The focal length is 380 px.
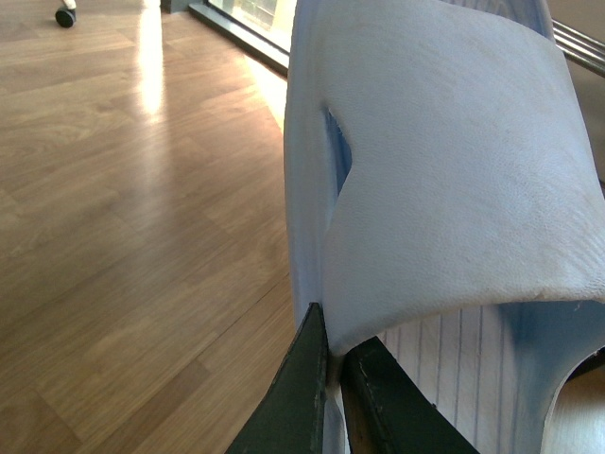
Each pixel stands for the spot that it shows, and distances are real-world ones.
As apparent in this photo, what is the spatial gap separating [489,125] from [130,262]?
704mm

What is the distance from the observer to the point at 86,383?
0.538 m

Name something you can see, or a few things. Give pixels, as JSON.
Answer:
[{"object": "window sill track", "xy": [236, 34]}]

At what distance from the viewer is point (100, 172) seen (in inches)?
31.94

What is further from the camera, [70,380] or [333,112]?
[70,380]

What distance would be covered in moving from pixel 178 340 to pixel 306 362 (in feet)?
1.962

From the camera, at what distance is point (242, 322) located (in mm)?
666

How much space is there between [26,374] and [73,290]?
14.0 centimetres

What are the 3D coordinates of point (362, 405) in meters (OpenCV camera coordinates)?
(0.011, 0.033, 0.070)

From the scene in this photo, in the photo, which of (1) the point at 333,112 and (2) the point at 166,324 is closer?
(1) the point at 333,112

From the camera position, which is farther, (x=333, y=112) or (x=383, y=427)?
(x=333, y=112)

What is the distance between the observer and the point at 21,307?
0.581 metres

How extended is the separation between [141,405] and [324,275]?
0.563 m

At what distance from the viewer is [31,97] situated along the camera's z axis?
90.4 cm

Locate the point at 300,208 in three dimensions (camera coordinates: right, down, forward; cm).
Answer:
(-0.1, -0.7, 11.6)

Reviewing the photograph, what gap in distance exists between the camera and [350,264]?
0.259 ft

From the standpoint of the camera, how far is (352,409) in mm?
77

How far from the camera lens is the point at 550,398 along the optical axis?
0.121 meters
